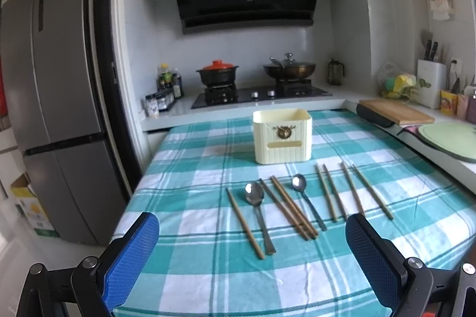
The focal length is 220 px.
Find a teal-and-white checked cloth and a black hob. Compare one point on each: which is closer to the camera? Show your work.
Teal-and-white checked cloth: pixel (203, 291), depth ≈ 28.5 cm
Black hob: pixel (285, 88), depth ≈ 124.2 cm
Comparison: 28.5 < 124.2
Closer to the camera: teal-and-white checked cloth
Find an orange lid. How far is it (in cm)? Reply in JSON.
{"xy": [217, 64], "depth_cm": 119.3}
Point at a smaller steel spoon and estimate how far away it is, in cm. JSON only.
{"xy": [253, 191], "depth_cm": 49.1}
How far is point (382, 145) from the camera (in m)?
0.68
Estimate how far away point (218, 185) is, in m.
0.56
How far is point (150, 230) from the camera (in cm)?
10.2
